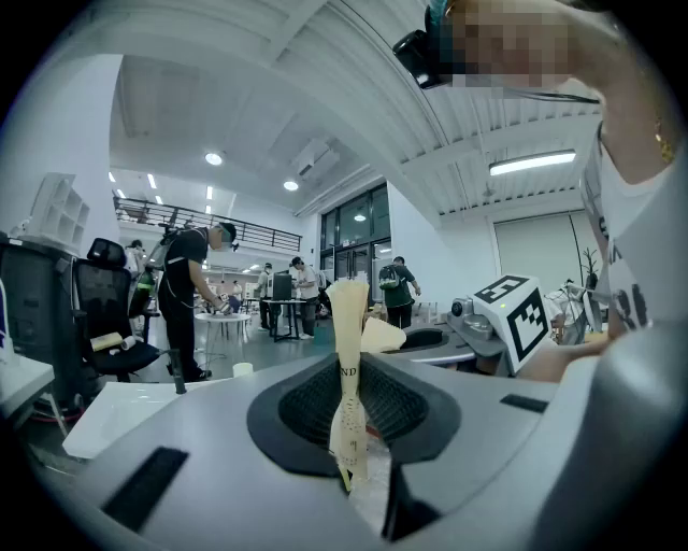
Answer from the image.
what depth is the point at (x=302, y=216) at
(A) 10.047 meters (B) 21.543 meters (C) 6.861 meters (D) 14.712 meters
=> C
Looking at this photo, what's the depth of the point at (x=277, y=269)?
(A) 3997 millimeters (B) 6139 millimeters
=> B
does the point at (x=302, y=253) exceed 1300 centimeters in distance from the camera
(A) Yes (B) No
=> B
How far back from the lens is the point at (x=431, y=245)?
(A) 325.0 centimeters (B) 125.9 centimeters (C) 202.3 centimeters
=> A
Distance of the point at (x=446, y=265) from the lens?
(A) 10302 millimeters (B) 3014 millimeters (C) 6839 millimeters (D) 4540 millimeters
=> B
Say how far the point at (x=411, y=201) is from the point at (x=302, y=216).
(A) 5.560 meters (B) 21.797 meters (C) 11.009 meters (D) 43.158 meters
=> A
